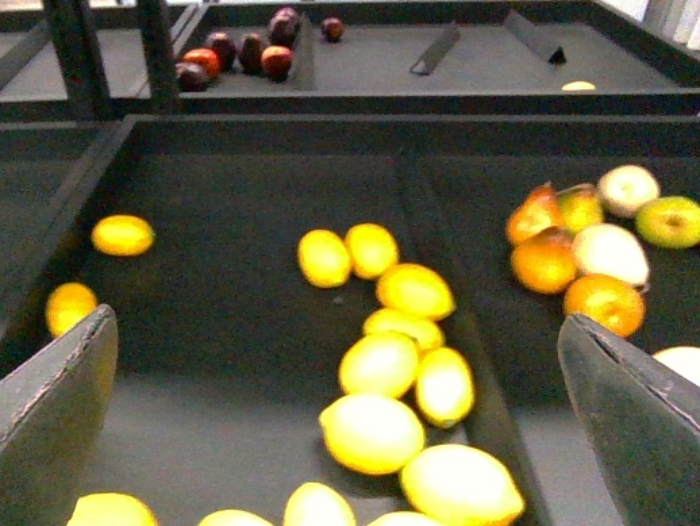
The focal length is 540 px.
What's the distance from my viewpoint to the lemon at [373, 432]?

Its depth is about 46.2 centimeters.

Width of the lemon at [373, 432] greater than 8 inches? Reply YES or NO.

NO

